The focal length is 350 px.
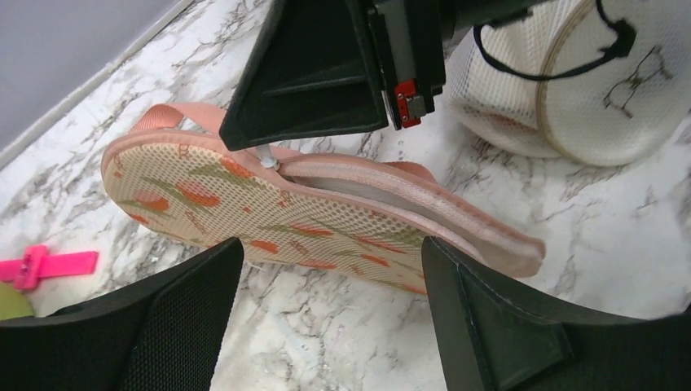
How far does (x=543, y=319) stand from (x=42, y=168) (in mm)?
619

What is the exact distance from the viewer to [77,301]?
1.261ft

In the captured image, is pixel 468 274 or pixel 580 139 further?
pixel 580 139

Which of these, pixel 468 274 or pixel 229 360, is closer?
pixel 468 274

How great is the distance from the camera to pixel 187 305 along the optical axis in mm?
96

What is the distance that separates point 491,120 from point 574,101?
64 millimetres

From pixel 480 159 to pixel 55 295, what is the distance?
0.486 metres

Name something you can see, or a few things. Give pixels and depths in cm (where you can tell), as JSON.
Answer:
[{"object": "round white mesh pouch", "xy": [571, 81]}, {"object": "peach laundry bag", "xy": [270, 220], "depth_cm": 22.8}]

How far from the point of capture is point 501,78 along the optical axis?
30.1 centimetres

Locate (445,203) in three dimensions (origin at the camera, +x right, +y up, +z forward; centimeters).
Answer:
(4.9, -0.2, 17.8)

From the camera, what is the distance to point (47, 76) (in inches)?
20.13

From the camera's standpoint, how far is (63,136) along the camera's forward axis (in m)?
0.495

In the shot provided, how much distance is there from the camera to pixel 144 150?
0.678 feet

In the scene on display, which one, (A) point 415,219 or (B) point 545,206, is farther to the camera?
(B) point 545,206

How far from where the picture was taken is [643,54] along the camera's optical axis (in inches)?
10.79

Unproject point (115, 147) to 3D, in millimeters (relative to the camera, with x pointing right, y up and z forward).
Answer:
(-144, 32, 217)

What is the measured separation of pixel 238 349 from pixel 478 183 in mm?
278

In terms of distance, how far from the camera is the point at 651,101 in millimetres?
295
